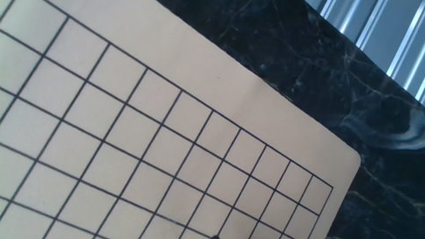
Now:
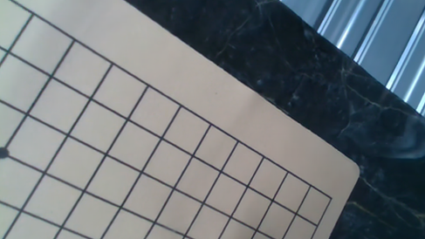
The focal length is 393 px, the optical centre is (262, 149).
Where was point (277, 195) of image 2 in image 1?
[279, 185]
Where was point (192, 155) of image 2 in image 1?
[193, 143]
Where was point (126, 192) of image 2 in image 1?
[124, 181]
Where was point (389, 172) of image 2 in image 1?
[389, 161]
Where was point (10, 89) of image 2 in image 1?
out of view
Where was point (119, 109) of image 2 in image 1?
[117, 92]
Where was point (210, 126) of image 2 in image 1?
[212, 111]
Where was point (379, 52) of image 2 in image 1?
[380, 39]
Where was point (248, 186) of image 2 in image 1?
[250, 175]
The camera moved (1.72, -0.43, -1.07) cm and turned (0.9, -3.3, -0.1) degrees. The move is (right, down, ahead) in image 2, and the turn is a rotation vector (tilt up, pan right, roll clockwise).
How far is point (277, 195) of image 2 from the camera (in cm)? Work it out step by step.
Same point in image 1: (279, 185)
Lens distortion: small
Without the rotation = (279, 185) rotated by (-0.9, 3.3, 0.1) degrees = (302, 191)
Shift in x = 302 - 277 = 25 px
Pixels from centre = 302 - 262 = 40 px
Depth = (focal length * move right - pixels from centre * move ahead) / shift = (393 * 1.72 - 40 * (-1.07)) / 25 = (675.96 - (-42.8)) / 25 = 718.76 / 25 = 28.8 cm
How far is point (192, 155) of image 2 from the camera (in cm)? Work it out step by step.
Same point in image 1: (193, 143)
Lens distortion: small
Without the rotation = (193, 143) rotated by (-0.9, 3.3, 0.1) degrees = (216, 149)
Shift in x = 216 - 192 = 24 px
Pixels from centre = 216 - 262 = -46 px
Depth = (focal length * move right - pixels from centre * move ahead) / shift = (393 * 1.72 - (-46) * (-1.07)) / 24 = (675.96 - 49.22) / 24 = 626.74 / 24 = 26.1 cm
